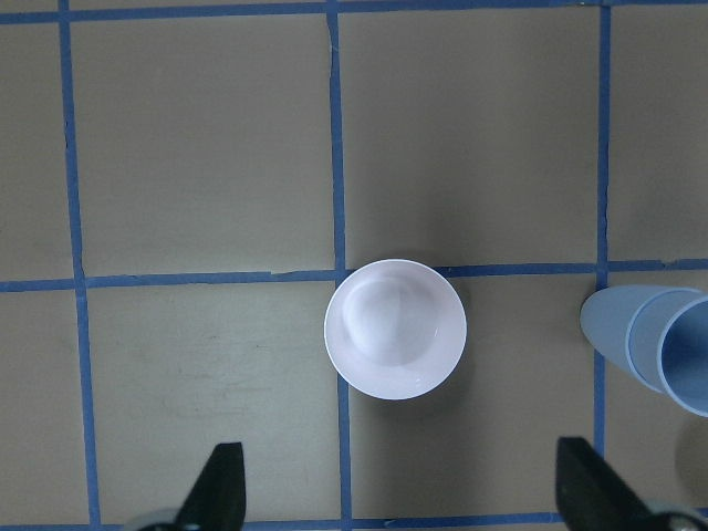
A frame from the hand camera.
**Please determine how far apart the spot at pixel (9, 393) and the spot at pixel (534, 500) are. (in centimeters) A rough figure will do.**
51cm

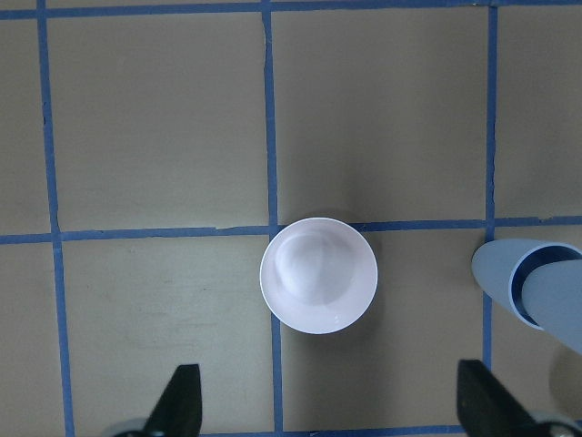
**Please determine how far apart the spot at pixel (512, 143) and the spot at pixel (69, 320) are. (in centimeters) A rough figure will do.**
53cm

